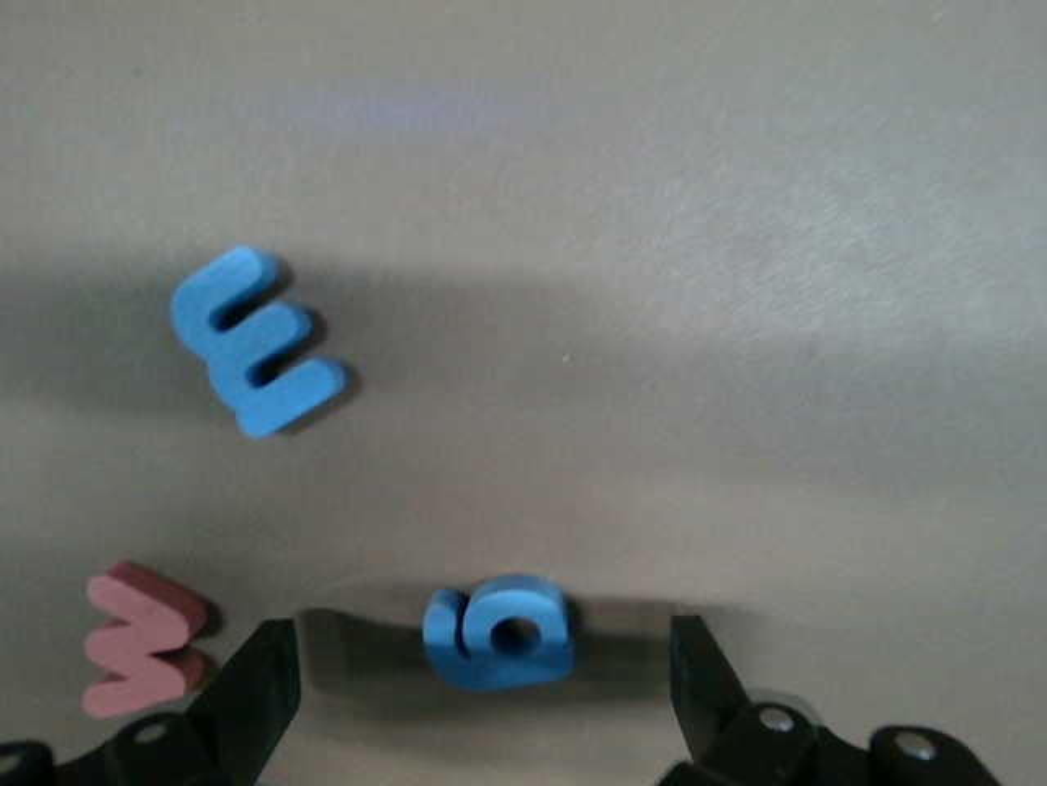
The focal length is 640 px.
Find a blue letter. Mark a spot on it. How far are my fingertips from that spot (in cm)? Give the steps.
Where the fingertips would meet: pixel (485, 626), depth ≈ 16.4 cm
Blue letter: pixel (498, 632), depth ≈ 14.8 cm
Forward = object depth - fingertip depth = 14.8 - 16.4 = -1.6 cm
Right of the fingertips ≈ 0.4 cm
Down from the fingertips ≈ -0.4 cm
Straight-line distance = √(forward² + right² + down²) = √((-1.6)² + 0.4² + (-0.4)²) = 1.7 cm
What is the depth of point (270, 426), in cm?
13.6
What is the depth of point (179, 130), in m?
0.134
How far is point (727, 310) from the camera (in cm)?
13.8
